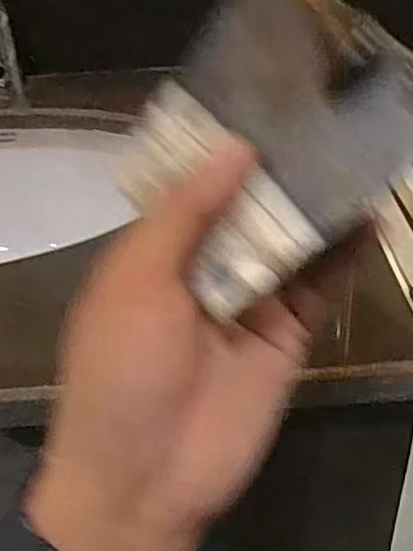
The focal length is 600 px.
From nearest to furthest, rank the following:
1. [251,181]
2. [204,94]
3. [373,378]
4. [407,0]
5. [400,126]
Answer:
1. [400,126]
2. [251,181]
3. [204,94]
4. [373,378]
5. [407,0]

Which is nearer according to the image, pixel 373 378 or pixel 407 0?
pixel 373 378

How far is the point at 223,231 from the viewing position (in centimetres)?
19.8

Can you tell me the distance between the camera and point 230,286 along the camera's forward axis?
195 mm

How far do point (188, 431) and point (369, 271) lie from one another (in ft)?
0.690

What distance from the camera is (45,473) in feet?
0.659

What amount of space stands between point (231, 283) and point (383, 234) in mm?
235

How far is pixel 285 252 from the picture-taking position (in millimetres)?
185

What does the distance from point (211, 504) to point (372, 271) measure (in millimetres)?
211

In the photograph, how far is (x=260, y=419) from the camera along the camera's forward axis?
212mm

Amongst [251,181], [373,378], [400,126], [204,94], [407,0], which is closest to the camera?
[400,126]

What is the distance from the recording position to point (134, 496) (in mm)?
190

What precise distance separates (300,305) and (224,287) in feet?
0.129

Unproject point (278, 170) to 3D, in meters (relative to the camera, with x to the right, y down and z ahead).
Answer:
(0.024, -0.034, 0.196)

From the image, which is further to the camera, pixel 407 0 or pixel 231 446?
pixel 407 0

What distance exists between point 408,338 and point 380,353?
21 millimetres

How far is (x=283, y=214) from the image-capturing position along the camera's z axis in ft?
0.624

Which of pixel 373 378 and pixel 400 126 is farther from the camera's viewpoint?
pixel 373 378

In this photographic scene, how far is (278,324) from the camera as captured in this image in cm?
22.0

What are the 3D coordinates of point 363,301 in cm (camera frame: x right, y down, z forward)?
(9.1, 1.5, 34.1)

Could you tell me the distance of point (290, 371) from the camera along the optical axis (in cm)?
22.0

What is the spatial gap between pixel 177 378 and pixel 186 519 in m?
0.050

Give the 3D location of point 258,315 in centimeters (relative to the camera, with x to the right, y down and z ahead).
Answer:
(1.9, 1.5, 21.9)
